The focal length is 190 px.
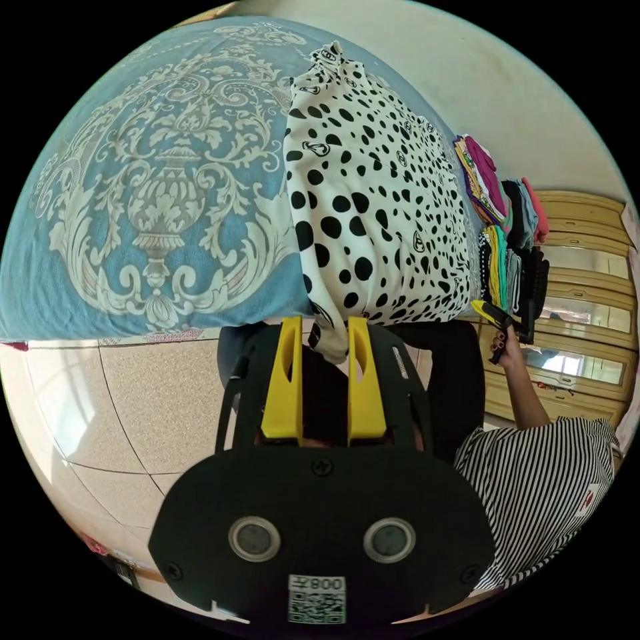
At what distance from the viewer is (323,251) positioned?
26.7 cm

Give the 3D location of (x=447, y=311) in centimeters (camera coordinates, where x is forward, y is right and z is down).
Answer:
(63.3, 48.2, -5.5)

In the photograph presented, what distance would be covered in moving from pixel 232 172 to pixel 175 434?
138.5cm

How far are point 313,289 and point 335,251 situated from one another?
0.079 meters

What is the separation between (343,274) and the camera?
0.287 metres

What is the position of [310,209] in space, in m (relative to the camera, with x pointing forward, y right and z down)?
(0.246, -0.018, -0.172)

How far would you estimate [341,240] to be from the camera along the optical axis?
0.283 m

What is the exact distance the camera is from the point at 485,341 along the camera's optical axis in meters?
1.861

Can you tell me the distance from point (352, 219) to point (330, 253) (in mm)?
78

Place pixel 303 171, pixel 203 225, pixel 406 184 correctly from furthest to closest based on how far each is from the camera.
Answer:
1. pixel 406 184
2. pixel 303 171
3. pixel 203 225

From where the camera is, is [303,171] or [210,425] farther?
[210,425]

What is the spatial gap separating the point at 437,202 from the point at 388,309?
0.494 m

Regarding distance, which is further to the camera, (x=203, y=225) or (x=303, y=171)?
(x=303, y=171)

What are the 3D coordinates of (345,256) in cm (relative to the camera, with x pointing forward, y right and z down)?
(28.9, 3.7, -11.2)

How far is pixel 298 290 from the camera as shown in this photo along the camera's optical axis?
0.889 ft

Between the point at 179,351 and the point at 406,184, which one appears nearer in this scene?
the point at 406,184

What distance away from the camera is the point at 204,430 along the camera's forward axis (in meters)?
0.963

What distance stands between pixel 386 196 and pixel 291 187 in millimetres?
235

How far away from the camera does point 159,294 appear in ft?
0.571

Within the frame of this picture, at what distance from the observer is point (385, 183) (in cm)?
34.5

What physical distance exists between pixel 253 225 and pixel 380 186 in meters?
0.302

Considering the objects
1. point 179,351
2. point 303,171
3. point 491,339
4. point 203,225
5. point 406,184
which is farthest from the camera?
point 491,339

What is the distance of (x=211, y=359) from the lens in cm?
95.5
